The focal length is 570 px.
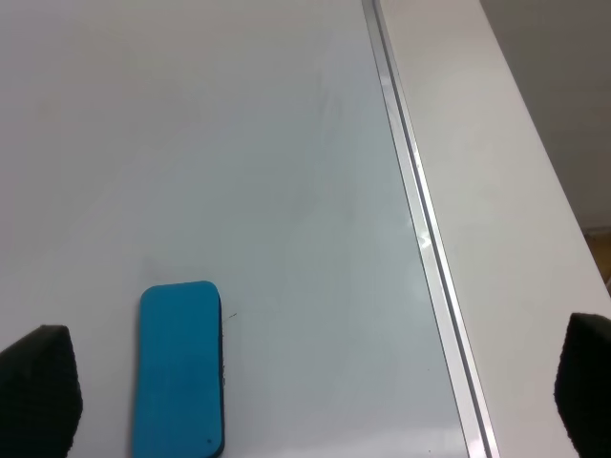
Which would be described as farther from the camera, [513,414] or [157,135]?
[157,135]

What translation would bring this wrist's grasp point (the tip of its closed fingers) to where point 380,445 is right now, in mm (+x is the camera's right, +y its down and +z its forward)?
(43, 100, 237)

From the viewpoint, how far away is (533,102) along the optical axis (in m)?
1.019

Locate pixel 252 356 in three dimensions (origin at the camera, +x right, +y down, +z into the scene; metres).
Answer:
(-0.035, 0.085, 0.394)

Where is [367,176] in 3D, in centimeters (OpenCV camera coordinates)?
(5.5, -4.8, 49.3)

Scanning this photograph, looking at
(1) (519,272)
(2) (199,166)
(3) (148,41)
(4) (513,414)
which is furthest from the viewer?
(3) (148,41)

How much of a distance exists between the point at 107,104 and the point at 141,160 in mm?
89

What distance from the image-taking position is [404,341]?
0.399 m

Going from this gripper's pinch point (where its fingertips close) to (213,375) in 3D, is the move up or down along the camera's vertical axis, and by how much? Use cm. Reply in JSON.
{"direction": "down", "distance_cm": 6.1}

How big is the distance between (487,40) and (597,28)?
1.288 feet

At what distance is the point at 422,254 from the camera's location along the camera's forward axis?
1.457 ft

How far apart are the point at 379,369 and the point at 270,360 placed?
74mm

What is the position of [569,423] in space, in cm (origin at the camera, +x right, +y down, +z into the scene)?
(5.4, 3.9, 11.9)

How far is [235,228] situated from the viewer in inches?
18.14

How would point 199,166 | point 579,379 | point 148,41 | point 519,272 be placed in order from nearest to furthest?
1. point 579,379
2. point 519,272
3. point 199,166
4. point 148,41

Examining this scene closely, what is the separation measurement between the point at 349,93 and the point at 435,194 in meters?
0.145

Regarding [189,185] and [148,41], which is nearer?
[189,185]

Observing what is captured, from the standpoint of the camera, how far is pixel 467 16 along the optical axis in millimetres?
635

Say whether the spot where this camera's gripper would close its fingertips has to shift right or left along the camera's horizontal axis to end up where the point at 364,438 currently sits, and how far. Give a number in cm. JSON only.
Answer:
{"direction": "right", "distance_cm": 3.3}

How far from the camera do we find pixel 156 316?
0.395 m

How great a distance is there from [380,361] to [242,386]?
9.4 cm

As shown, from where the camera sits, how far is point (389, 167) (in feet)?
1.639

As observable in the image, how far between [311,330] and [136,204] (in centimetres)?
18.6

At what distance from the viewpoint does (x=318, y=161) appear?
50.5 cm

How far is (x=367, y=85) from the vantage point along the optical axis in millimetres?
567

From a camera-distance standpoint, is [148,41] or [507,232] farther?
[148,41]

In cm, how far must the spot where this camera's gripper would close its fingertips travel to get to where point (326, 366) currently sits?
27.5
